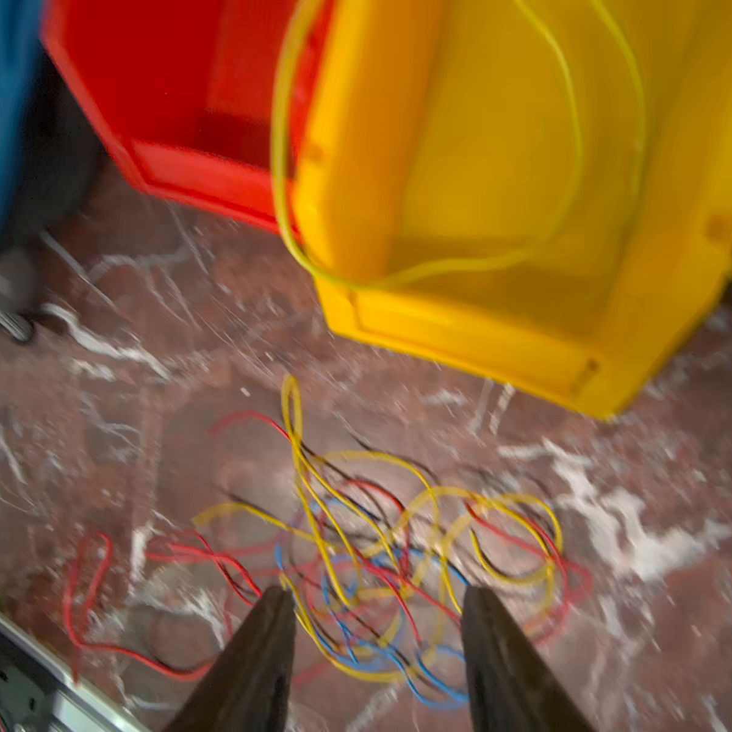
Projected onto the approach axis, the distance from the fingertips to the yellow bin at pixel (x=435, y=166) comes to 6 in.
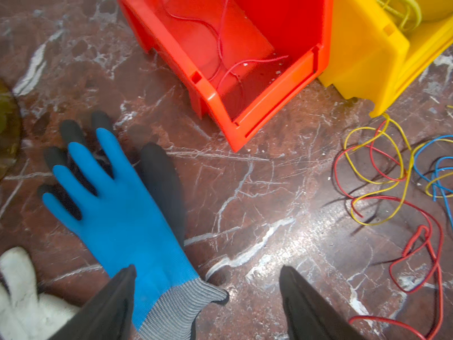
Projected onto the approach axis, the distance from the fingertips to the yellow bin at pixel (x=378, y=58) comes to 4 in.
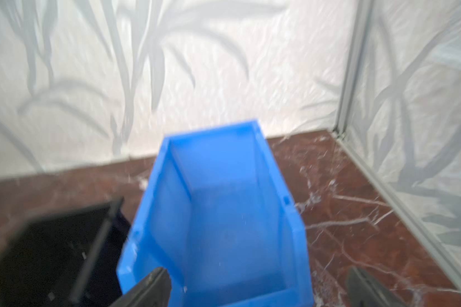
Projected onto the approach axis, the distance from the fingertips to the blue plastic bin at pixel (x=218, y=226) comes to 6 in.
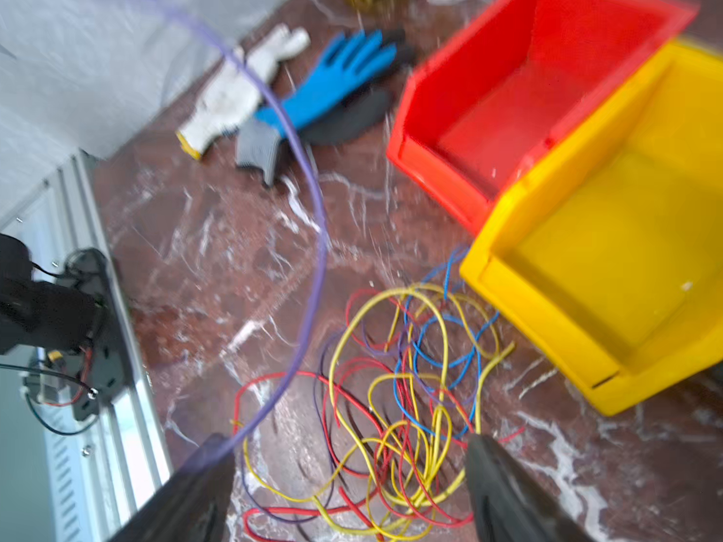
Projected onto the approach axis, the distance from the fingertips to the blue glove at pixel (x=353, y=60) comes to 14 in.
